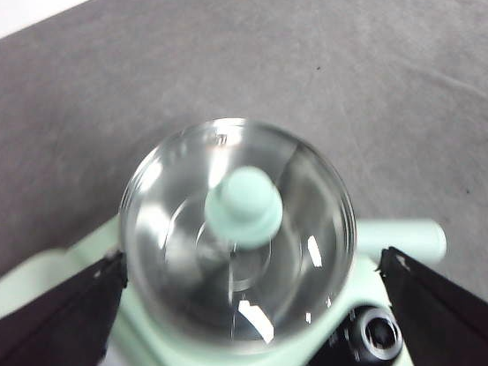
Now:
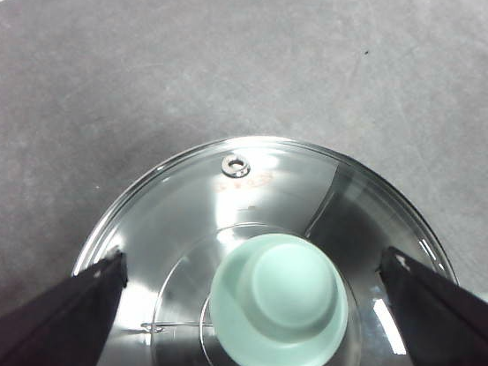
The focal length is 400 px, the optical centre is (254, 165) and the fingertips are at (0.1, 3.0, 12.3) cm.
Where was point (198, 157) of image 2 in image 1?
[195, 131]
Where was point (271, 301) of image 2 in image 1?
[239, 197]
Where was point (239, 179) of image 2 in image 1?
[221, 146]
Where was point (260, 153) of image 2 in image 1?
[235, 130]
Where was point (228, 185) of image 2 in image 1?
[214, 151]
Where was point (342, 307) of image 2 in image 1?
[278, 205]
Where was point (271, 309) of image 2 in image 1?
[239, 202]
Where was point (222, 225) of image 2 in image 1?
[212, 182]
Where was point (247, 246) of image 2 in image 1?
[227, 176]
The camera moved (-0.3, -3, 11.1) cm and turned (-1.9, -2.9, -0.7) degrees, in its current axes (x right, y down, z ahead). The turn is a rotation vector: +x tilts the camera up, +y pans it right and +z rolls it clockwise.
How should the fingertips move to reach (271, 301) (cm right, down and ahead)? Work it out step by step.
Match in image 1: (239, 197)
Lens distortion: small
Corrected for the turn = (239, 197) rotated by (1.9, 2.9, 0.7) degrees = (259, 184)
Disparity in y = 184 - 301 = -117 px
Pixels from centre = 184 - 165 = 19 px
Depth = (focal length × move down - pixels from centre × move ahead) / disparity = (400 × (-3) - 19 × 11.1) / (-117) = (-1200 - 210.9) / (-117) = -1410.9 / (-117) = 12.1 cm
Right of the camera = (x - centre x) × depth / focal length = (271 - 254) × 12.1 / 400 = 0.5 cm
Down from the camera = (y - centre y) × depth / focal length = (301 - 165) × 12.1 / 400 = 4.1 cm
Offset = (right, down, depth) - fingertips = (0.5, 4.1, 12.1) - (0.1, 3.0, 12.3) = (0.4, 1.1, -0.2) cm
Between the fingers? yes
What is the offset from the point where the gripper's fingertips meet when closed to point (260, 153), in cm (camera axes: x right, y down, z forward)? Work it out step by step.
Match in image 1: (235, 130)
Lens distortion: small
Corrected for the turn = (235, 130) rotated by (1.9, 2.9, 0.7) degrees = (256, 117)
Disparity in y = 117 - 153 = -36 px
Pixels from centre = 117 - 165 = -48 px
Depth = (focal length × move down - pixels from centre × move ahead) / disparity = (400 × (-3) - (-48) × 11.1) / (-36) = (-1200 - (-532.8)) / (-36) = -667.2 / (-36) = 18.5 cm
Right of the camera = (x - centre x) × depth / focal length = (260 - 254) × 18.5 / 400 = 0.3 cm
Down from the camera = (y - centre y) × depth / focal length = (153 - 165) × 18.5 / 400 = -0.6 cm
Offset = (right, down, depth) - fingertips = (0.3, -0.6, 18.5) - (0.1, 3.0, 12.3) = (0.2, -3.6, 6.2) cm
Between the fingers? no
